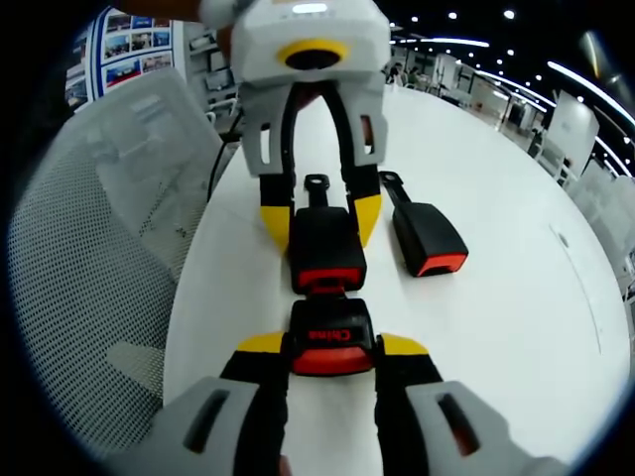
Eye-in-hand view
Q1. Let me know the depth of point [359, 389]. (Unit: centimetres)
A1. In camera coordinates, point [359, 389] has a depth of 10.8 cm.

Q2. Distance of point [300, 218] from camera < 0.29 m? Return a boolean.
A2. True

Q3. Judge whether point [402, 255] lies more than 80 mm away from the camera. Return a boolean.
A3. True

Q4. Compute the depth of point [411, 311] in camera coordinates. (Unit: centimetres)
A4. The distance between the lens and point [411, 311] is 14.2 cm.

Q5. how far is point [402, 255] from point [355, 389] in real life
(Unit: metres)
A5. The actual distance between point [355, 389] and point [402, 255] is close to 0.117 m.

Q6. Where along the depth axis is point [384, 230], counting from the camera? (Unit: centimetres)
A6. The camera is separated from point [384, 230] by 19.5 cm.

